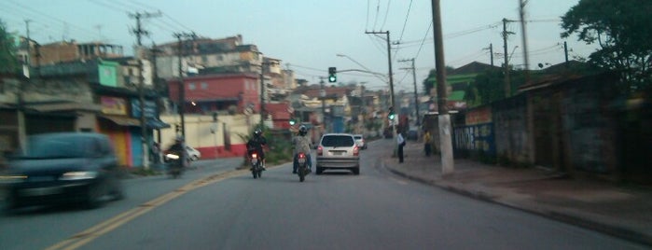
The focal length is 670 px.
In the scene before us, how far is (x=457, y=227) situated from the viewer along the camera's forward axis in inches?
408

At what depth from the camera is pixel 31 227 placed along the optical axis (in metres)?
11.4

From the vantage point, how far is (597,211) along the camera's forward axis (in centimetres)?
1131

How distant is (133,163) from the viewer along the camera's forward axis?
142ft

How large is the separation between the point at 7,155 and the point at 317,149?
1292cm

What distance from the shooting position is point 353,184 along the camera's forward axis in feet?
66.1

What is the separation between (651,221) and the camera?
9.91 metres

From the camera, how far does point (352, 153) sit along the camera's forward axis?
25.0 meters

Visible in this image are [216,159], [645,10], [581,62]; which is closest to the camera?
[645,10]

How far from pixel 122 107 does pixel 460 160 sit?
72.8 ft

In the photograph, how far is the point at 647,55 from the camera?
34594 mm

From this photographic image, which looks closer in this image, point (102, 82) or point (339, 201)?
point (339, 201)

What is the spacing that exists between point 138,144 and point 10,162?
31101mm

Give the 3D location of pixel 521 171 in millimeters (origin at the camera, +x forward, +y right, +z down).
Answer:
(20906, 6076, 1432)

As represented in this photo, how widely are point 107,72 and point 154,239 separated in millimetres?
46383

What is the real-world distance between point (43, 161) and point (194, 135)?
48151mm

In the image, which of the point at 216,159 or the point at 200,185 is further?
the point at 216,159

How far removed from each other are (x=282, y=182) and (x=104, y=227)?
1010 cm

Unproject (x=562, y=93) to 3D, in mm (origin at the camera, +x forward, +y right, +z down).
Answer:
(18094, 6360, -839)

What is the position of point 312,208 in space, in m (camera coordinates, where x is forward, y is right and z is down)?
(13.15, -0.25, 1.63)

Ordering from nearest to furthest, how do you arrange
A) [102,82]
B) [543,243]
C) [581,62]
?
[543,243], [581,62], [102,82]

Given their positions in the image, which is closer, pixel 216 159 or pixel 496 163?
pixel 496 163

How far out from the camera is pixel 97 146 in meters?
14.5
